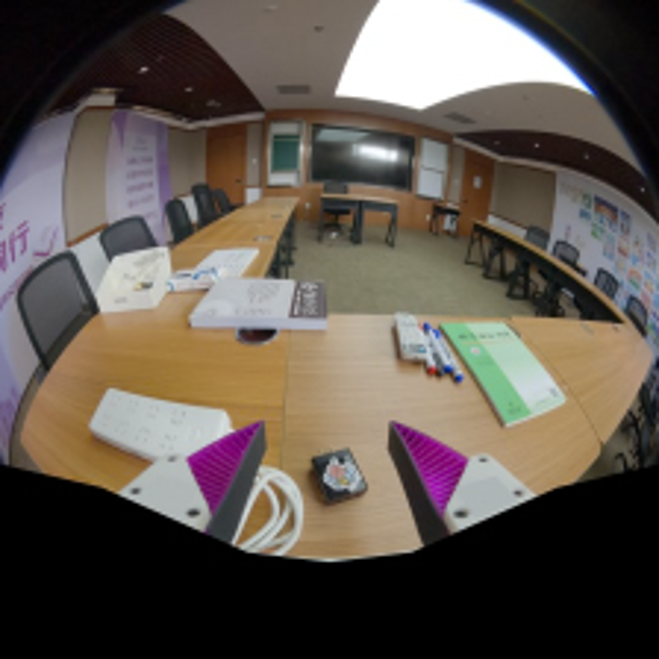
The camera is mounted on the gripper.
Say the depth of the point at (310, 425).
31.9 cm.
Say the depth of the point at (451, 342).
48.6 cm.
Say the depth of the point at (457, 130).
378.5 cm.
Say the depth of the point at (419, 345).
43.8 cm.
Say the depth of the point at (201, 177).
438.5 cm.
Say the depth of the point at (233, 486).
8.3 cm.
